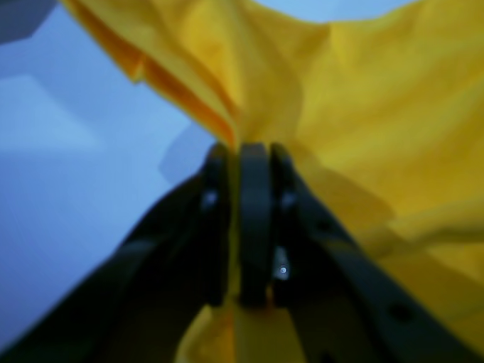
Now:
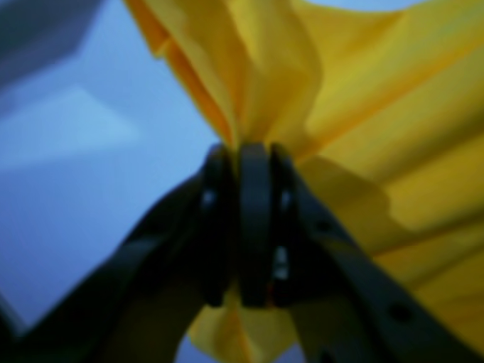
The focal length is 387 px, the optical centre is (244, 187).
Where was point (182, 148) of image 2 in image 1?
[141, 165]
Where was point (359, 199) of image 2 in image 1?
hidden
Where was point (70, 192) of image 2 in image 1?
[0, 194]
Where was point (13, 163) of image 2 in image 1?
out of view
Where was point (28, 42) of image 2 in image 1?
out of view
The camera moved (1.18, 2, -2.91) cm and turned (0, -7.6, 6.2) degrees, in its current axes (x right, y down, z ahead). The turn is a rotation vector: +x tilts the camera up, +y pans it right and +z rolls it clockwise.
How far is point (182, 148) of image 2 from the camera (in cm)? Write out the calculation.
Same point in image 1: (141, 165)
Lens distortion: small
Without the rotation = (141, 165) rotated by (0, 7.6, -6.2) degrees = (193, 174)
Disparity in y = 174 − 148 = 26 px
Pixels from centre = 174 − 187 = -13 px
Depth = (focal length × move down − pixels from centre × move ahead) ÷ disparity = (387 × 2 − (-13) × (-2.91)) ÷ 26 = (774 − 37.83) ÷ 26 = 736.17 ÷ 26 = 28.3 cm
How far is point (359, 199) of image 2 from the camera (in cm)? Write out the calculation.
Same point in image 1: hidden, so can't triangulate
Estimated depth ≈ 16.6 cm
